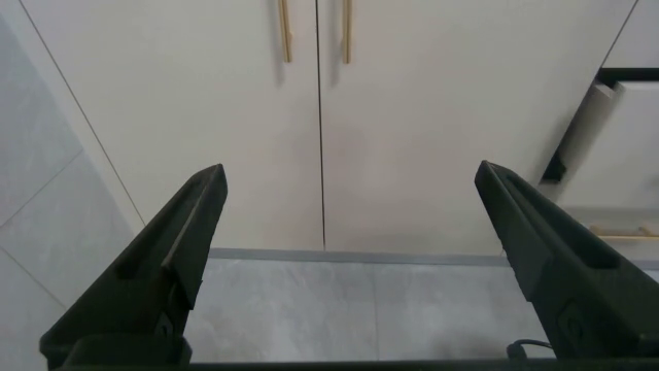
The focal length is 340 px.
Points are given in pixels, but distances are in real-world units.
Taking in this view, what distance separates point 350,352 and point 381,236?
0.27 m

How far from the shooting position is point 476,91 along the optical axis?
518mm

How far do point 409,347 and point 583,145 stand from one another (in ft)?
1.75

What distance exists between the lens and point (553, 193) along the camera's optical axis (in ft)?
2.09

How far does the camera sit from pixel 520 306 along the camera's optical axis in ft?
2.65

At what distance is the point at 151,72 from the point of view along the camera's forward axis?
511 millimetres

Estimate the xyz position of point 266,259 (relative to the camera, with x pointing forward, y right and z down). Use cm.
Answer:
(91.3, -17.0, 18.7)

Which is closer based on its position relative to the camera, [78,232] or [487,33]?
[487,33]

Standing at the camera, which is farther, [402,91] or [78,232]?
[78,232]

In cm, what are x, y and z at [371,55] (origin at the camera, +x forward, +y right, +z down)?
(48.7, 6.2, -19.8)

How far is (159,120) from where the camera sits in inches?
22.26

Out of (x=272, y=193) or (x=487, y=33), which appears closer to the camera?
(x=487, y=33)

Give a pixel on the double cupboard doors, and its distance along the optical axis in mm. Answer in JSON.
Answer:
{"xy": [412, 124], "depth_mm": 562}

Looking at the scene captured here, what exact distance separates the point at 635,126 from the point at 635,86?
6.2 cm

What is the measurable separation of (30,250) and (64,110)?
234 mm

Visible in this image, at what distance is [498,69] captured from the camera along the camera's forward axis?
1.619ft

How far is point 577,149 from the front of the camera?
0.56 meters

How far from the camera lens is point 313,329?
0.79 metres
